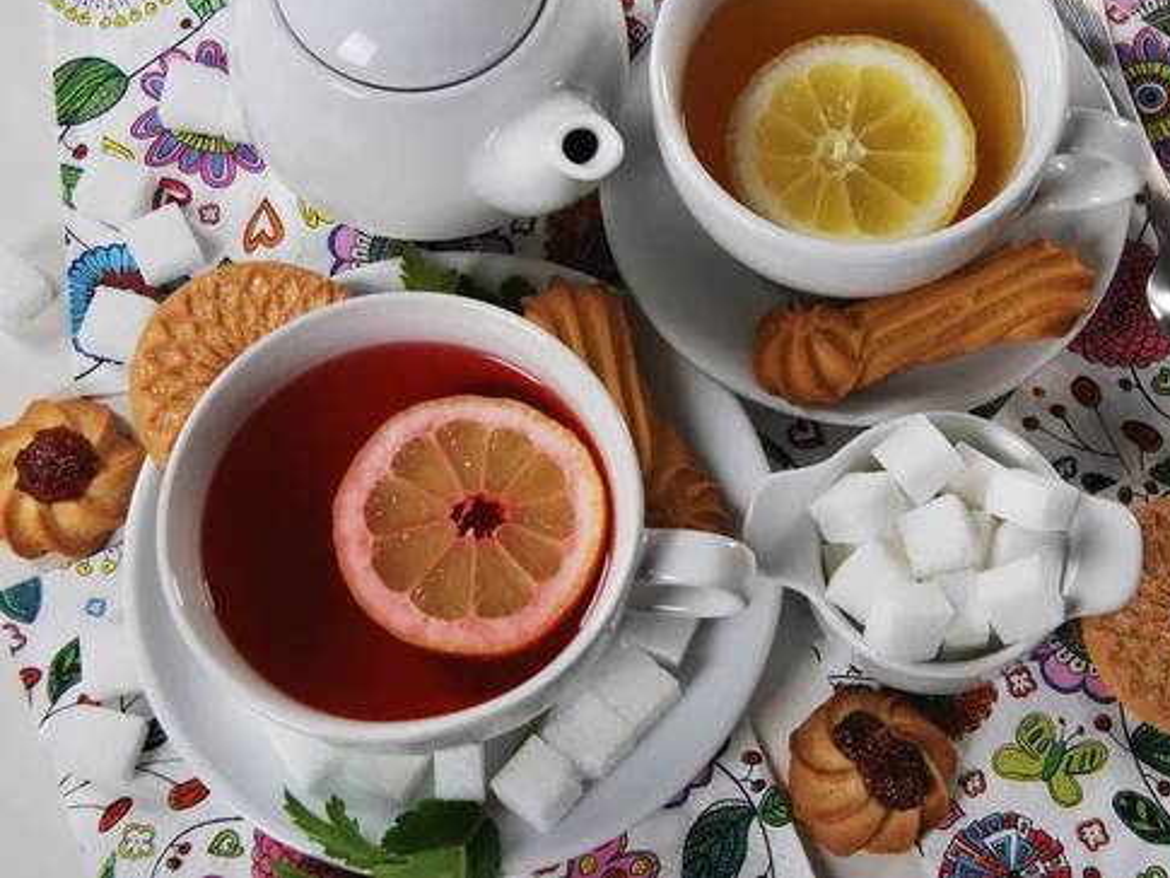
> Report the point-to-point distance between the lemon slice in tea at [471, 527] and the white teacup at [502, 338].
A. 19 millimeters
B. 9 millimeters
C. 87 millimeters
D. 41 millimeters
D
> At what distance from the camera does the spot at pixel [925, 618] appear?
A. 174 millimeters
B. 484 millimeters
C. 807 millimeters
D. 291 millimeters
B
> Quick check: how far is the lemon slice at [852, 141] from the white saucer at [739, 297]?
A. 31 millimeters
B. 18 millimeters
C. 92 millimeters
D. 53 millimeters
D
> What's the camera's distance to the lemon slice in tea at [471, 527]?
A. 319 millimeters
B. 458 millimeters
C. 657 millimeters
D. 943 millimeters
B
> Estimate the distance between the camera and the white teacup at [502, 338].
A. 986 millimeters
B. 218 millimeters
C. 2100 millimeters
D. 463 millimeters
D
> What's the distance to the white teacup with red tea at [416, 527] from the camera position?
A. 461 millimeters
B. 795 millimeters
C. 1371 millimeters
A
